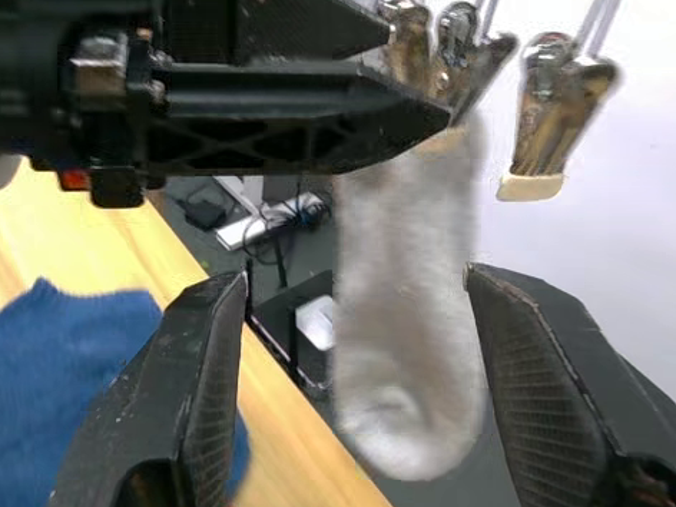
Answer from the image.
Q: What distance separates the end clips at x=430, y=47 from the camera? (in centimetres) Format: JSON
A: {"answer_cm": 17.7}
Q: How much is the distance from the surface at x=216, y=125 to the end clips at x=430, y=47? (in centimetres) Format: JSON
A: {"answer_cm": 8.9}
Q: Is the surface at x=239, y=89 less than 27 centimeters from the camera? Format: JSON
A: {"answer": true}
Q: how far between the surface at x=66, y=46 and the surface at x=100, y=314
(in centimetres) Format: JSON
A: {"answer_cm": 25.2}
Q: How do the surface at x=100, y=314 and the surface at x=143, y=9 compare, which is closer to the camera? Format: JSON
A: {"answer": "surface at x=143, y=9"}
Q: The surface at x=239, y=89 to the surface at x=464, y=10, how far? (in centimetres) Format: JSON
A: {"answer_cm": 8.0}
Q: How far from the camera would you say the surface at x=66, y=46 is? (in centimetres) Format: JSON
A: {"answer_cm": 11.1}
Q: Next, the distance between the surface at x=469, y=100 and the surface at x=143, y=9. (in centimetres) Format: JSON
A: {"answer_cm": 9.8}
